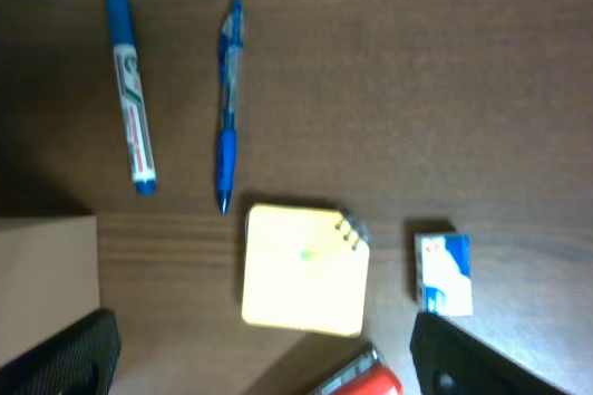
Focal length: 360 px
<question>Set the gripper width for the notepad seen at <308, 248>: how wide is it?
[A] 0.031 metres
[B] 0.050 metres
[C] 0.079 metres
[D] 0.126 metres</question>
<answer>[C] 0.079 metres</answer>
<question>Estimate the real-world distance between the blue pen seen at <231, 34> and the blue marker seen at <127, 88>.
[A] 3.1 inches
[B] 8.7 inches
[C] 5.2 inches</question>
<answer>[A] 3.1 inches</answer>
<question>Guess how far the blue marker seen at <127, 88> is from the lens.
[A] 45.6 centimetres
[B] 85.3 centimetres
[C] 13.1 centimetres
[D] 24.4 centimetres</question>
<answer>[D] 24.4 centimetres</answer>
